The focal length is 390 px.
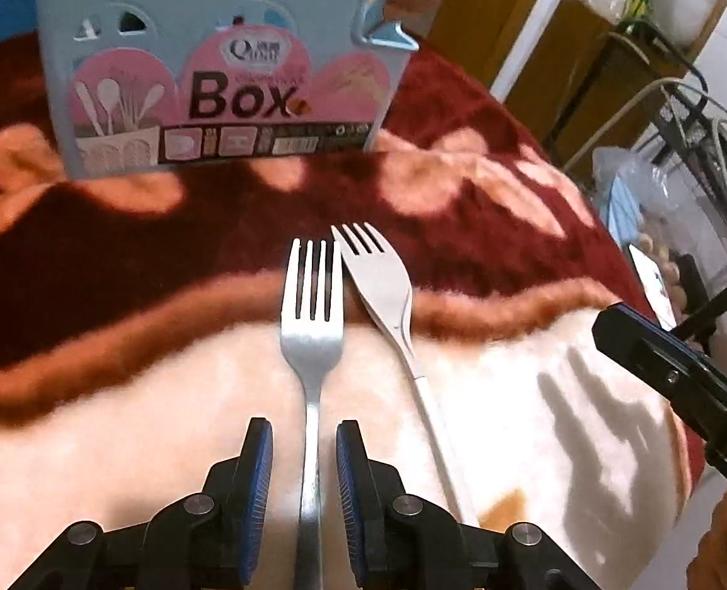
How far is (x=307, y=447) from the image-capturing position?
0.122 metres

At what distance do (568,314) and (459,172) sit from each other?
0.365 ft

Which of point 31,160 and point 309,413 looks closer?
point 309,413

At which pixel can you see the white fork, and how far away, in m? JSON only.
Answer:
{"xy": [382, 289], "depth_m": 0.160}

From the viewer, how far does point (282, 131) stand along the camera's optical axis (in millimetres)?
190

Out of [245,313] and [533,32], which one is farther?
[533,32]

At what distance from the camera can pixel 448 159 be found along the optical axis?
0.244 metres

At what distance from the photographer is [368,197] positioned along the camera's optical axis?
19.8 cm

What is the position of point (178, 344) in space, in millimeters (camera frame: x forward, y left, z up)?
(127, 66, -17)

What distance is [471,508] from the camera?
0.414ft

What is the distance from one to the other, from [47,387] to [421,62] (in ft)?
1.300

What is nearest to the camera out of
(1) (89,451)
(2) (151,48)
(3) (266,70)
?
(1) (89,451)

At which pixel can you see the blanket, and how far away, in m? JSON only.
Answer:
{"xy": [1, 466], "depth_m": 0.079}

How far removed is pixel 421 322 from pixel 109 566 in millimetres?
142

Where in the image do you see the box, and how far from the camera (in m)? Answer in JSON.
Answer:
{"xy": [215, 69], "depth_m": 0.142}

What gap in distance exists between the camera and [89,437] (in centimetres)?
9.9

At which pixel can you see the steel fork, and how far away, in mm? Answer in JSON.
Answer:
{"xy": [311, 378], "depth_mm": 135}

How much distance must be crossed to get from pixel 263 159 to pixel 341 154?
0.153 feet

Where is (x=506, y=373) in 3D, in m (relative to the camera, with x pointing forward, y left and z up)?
(0.165, -0.065, -0.034)

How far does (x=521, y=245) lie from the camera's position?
0.725 ft

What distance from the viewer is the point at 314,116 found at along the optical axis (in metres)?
0.191
